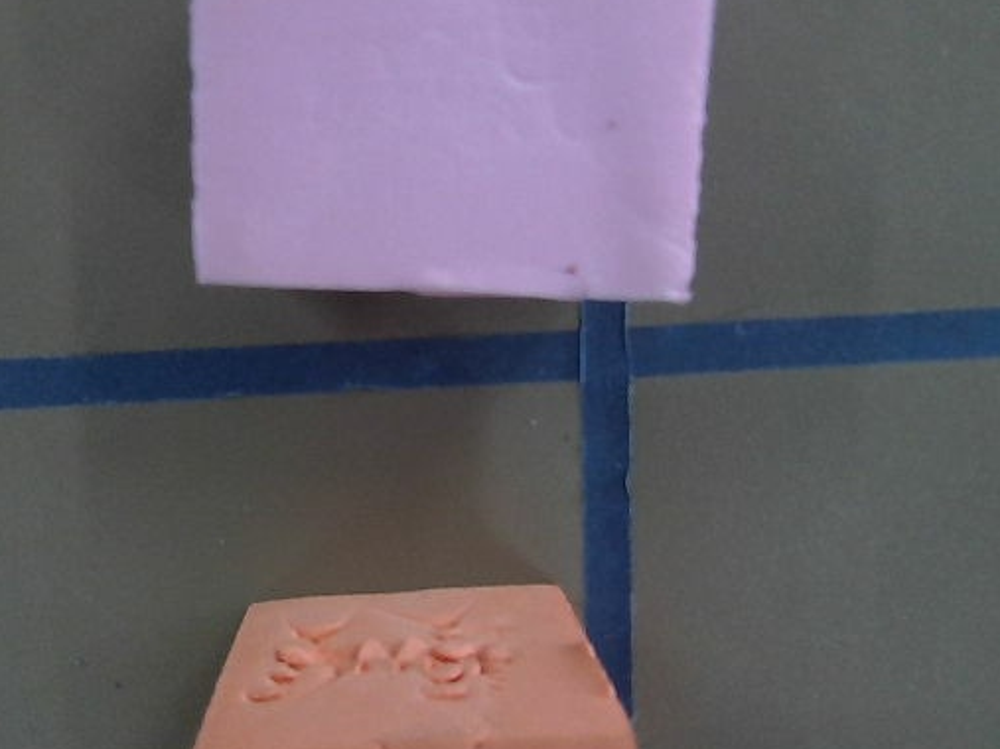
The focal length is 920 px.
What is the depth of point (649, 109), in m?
0.11
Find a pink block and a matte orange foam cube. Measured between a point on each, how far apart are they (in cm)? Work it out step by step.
Pink block: at (450, 101), depth: about 11.0 cm
Matte orange foam cube: at (436, 722), depth: about 12.6 cm
Gap across the image: about 8.1 cm
Depth gap = 12.6 - 11.0 = 1.6 cm
Distance = sqrt(gap across the image^2 + depth gap^2) = sqrt(8.1^2 + 1.6^2) = 8.3 cm
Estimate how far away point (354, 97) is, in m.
0.11
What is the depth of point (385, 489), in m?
0.18
